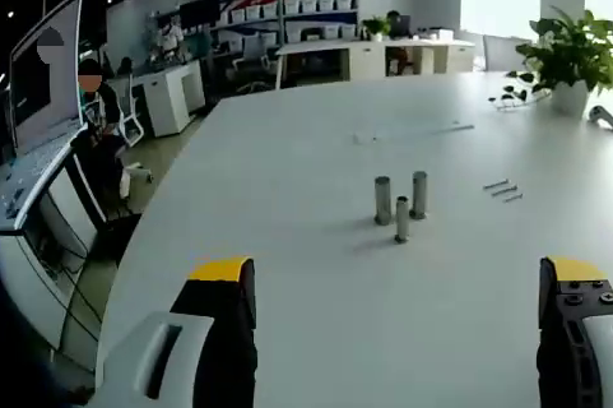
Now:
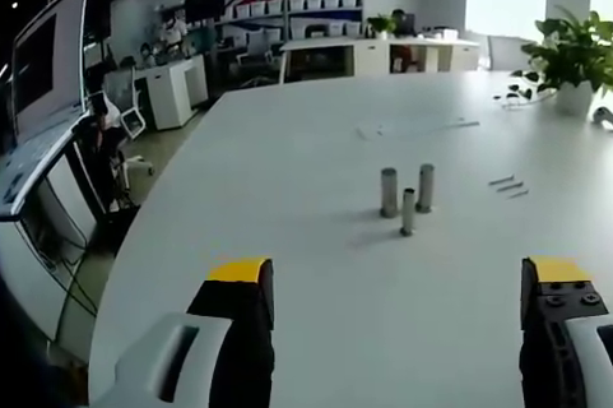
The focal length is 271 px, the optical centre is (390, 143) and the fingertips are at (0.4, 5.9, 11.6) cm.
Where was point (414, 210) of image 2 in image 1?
[408, 217]
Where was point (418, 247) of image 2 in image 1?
[414, 254]
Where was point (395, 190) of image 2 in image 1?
[389, 198]
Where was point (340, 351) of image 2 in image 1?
[334, 355]
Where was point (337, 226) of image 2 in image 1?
[332, 234]
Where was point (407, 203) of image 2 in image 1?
[400, 210]
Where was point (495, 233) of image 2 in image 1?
[490, 238]
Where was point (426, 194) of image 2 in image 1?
[419, 201]
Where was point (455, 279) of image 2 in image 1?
[450, 285]
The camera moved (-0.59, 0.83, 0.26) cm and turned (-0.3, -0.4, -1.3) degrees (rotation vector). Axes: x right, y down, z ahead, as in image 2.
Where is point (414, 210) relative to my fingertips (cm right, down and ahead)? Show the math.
In image 1: (408, 217)
Lens distortion: small
With the camera's turn undone = (408, 217) rotated by (0.3, 0.4, 1.3) degrees = (408, 216)
Disparity in x = 408 − 414 = -6 px, too small to triangulate
Depth by eye ≈ 30.0 cm
Right of the camera ≈ 2.7 cm
Down from the camera ≈ 7.6 cm
Offset = (right, down, depth) − fingertips = (2.7, 7.6, 30.0) − (0.4, 5.9, 11.6) = (2.3, 1.7, 18.4) cm
Between the fingers? no
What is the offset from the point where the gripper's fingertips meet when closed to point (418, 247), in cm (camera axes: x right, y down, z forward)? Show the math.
In image 1: (414, 254)
Lens distortion: small
With the camera's turn undone = (414, 254) rotated by (0.3, 0.4, 1.3) degrees = (413, 253)
Disparity in y = 253 − 247 = 6 px, too small to triangulate
Depth by eye ≈ 29.3 cm
Right of the camera ≈ 3.2 cm
Down from the camera ≈ 12.0 cm
Offset = (right, down, depth) − fingertips = (3.2, 12.0, 29.3) − (0.4, 5.9, 11.6) = (2.8, 6.1, 17.7) cm
Between the fingers? no
